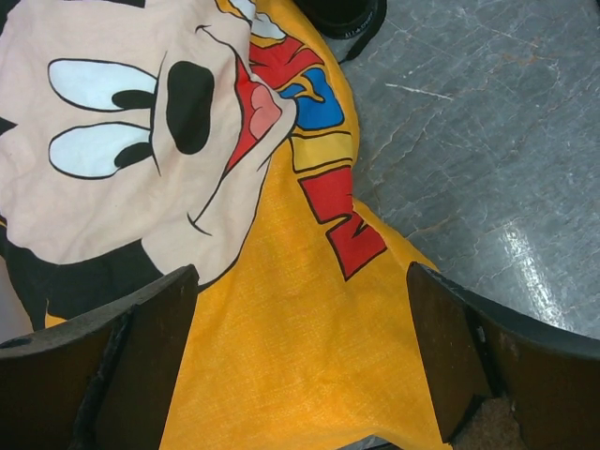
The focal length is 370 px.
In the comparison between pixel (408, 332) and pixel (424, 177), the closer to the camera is pixel (408, 332).
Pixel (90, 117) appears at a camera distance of 263 mm.
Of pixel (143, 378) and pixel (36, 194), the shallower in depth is pixel (143, 378).
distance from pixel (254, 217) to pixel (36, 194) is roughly 167 mm
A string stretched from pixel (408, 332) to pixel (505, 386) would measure 184 mm.
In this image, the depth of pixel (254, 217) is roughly 232 mm.
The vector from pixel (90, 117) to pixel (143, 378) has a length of 231 mm.
